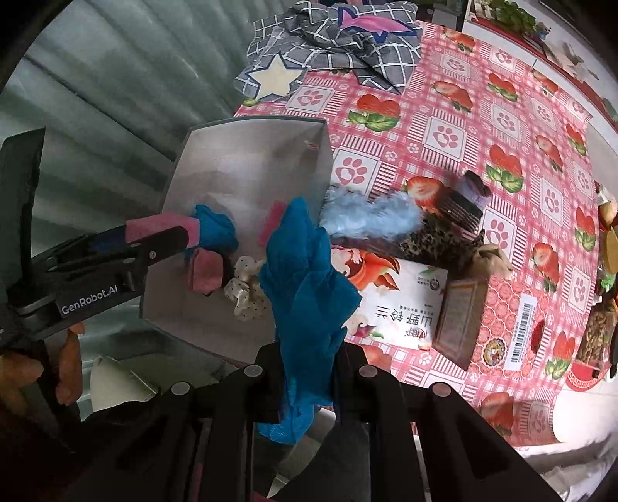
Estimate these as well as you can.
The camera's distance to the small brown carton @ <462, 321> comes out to 174 millimetres.
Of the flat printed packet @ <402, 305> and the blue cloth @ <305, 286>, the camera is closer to the blue cloth.
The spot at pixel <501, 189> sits 278 millimetres from the camera.
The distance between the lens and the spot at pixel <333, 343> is 89 millimetres.
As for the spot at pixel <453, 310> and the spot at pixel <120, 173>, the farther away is the spot at pixel <120, 173>.
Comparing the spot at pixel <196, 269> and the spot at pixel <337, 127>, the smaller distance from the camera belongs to the spot at pixel <196, 269>.
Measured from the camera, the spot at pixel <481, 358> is 135 millimetres away.
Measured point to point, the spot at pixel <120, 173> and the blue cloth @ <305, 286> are 744 millimetres apart.
